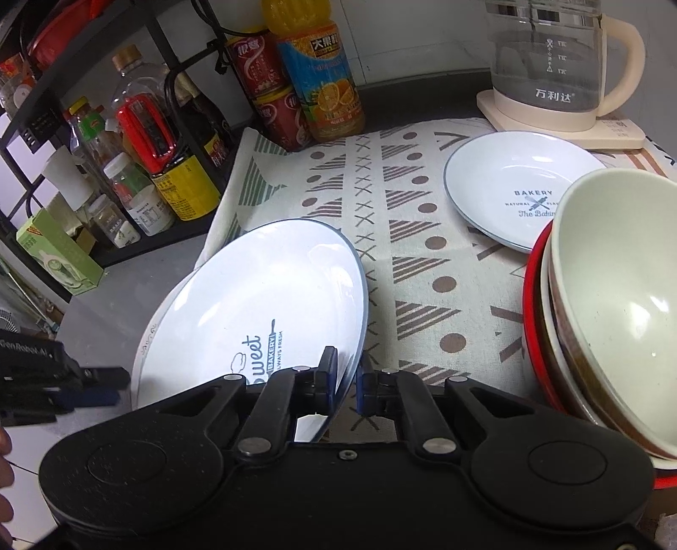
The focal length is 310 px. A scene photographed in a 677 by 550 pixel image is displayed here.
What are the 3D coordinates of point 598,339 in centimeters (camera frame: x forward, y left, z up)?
(15.1, -16.2, -3.8)

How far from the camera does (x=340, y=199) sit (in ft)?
1.09

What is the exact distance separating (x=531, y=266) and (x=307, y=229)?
0.461ft

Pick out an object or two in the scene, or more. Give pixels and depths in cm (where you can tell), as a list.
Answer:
- glass kettle (554, 64)
- patterned cloth (406, 237): 27.5 cm
- orange juice bottle (322, 81): 34.0 cm

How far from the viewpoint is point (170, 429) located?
0.06m

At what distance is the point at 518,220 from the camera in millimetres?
248

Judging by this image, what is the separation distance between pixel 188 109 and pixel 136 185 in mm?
143

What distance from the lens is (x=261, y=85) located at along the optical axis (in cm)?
36.3

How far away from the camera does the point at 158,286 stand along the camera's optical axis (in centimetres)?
35.3

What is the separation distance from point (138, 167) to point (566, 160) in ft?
1.72

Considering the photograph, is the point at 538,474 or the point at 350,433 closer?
the point at 538,474

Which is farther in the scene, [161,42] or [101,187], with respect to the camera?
[101,187]

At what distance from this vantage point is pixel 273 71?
35.7cm

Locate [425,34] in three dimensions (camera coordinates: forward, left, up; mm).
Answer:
(353, -118, 365)

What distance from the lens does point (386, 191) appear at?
32.3 centimetres

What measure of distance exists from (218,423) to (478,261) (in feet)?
0.74

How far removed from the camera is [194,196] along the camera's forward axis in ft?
1.10

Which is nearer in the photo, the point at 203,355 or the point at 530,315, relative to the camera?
the point at 530,315
